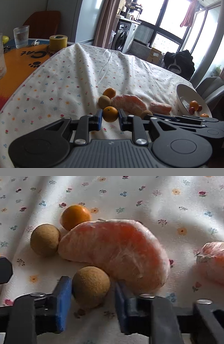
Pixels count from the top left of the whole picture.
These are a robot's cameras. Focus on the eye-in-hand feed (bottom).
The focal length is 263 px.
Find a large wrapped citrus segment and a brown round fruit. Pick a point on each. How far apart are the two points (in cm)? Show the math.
Large wrapped citrus segment: at (117, 254), depth ≈ 18.5 cm
Brown round fruit: at (91, 285), depth ≈ 16.6 cm
Difference across the image ≈ 2.6 cm
Depth difference = 18.5 − 16.6 = 1.9 cm
Straight-line distance = √(difference across the image² + depth difference²) = √(2.6² + 1.9²) = 3.2 cm
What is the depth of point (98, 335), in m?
0.157
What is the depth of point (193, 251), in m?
0.186
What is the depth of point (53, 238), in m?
0.211
